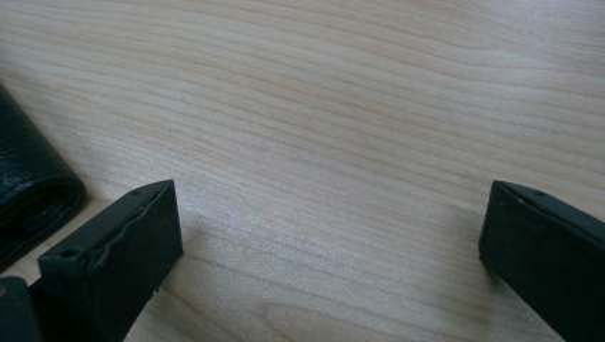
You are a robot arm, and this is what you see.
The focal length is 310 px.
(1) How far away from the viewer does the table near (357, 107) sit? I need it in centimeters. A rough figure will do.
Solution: Estimated at 12 cm.
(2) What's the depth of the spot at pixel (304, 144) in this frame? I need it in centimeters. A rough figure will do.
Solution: It's roughly 11 cm from the lens.
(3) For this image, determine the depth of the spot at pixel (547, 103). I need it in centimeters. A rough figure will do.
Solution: I'd estimate 12 cm.
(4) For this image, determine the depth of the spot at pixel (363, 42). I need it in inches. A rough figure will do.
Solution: Roughly 5 in.
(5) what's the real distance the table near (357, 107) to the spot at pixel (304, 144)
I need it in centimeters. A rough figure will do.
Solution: Just about 3 cm.
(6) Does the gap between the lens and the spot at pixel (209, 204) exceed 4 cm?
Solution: Yes
